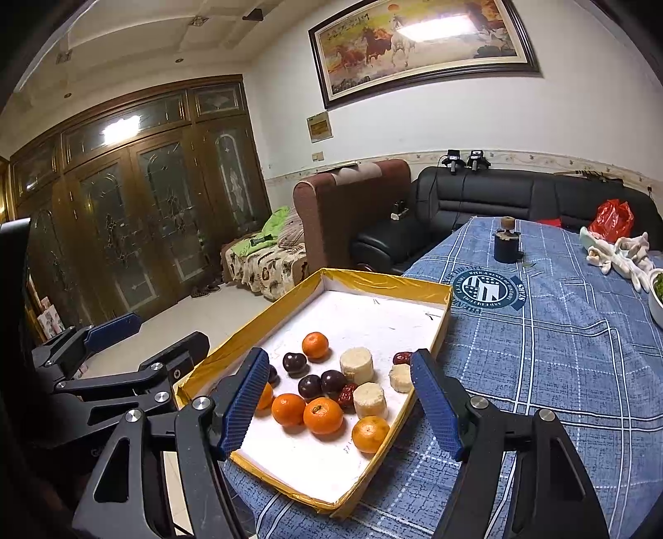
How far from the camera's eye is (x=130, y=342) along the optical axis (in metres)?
1.842

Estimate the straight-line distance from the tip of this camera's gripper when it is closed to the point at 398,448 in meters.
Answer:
0.135

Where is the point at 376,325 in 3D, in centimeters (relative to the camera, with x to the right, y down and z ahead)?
(5.2, 5.5, 34.4)

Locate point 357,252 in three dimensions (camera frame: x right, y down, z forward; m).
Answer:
(0.114, -0.189, 1.467)

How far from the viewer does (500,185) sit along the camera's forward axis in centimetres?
119.9

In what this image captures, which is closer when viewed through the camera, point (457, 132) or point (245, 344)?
point (245, 344)

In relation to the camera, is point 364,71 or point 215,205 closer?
point 364,71

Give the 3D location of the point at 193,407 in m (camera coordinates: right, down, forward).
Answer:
(-0.050, 0.042, 0.070)

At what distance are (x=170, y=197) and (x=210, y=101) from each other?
132.5 cm

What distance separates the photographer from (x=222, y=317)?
2.014 metres

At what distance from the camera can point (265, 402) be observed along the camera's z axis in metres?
0.234

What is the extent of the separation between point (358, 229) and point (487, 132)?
1144 millimetres

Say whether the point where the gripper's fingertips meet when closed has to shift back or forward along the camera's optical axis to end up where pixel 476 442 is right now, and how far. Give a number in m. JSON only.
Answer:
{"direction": "back", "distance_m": 0.075}

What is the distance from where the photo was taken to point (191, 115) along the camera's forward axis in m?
2.131

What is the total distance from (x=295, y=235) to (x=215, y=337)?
3.356 ft

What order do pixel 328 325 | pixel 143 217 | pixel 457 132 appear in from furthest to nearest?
pixel 143 217, pixel 457 132, pixel 328 325

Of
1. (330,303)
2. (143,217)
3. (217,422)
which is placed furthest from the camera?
(143,217)

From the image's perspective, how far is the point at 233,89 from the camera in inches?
94.40

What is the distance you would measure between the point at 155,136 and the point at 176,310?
1.974m

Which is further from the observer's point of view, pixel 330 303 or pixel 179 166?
pixel 179 166

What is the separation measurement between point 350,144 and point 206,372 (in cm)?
229.3

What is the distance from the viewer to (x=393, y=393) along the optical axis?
238 mm

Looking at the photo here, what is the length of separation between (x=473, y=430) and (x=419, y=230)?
5.206ft

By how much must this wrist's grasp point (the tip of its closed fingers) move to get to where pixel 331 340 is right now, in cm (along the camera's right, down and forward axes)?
(-1.0, 3.6, 20.2)

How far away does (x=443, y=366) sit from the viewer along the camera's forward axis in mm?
265

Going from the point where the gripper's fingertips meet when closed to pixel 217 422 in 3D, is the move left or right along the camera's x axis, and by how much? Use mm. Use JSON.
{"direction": "left", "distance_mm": 40}

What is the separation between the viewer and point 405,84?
4.706 feet
